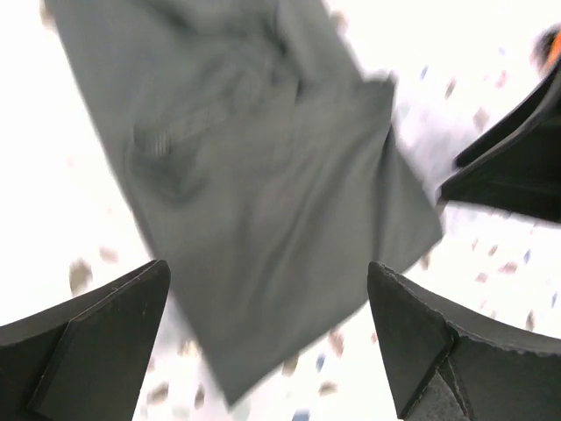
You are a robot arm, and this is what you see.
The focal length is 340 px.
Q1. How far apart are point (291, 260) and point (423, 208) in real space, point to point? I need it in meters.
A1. 0.122 meters

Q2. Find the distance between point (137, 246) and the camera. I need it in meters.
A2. 0.211 meters

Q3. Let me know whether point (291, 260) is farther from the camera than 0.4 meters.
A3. No

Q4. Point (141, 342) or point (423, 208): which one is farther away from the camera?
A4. Point (423, 208)

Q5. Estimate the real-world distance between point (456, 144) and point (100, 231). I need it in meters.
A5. 0.313 meters

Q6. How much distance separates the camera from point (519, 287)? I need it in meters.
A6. 0.339 meters

